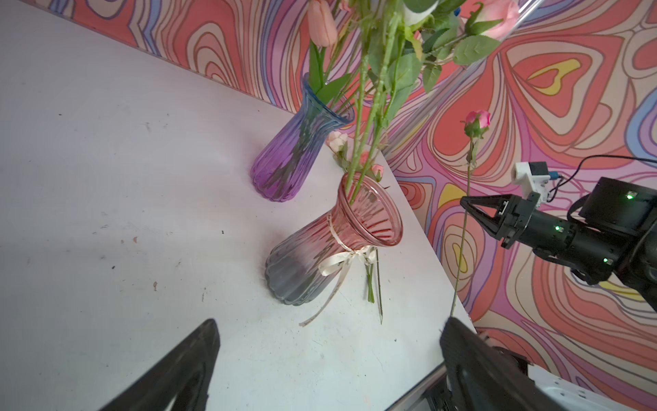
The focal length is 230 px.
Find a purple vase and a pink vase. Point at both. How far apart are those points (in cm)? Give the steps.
Purple vase: pixel (284, 163), depth ≈ 41.6 cm
Pink vase: pixel (299, 261), depth ≈ 31.6 cm
Difference across the image ≈ 14.8 cm
Depth difference = 41.6 - 31.6 = 10.0 cm
Total distance = √(difference across the image² + depth difference²) = √(14.8² + 10.0²) = 17.9 cm
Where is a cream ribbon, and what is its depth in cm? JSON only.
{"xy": [336, 263], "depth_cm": 28.1}
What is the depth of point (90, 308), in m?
0.242
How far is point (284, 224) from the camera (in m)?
0.461
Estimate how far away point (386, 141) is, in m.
1.015
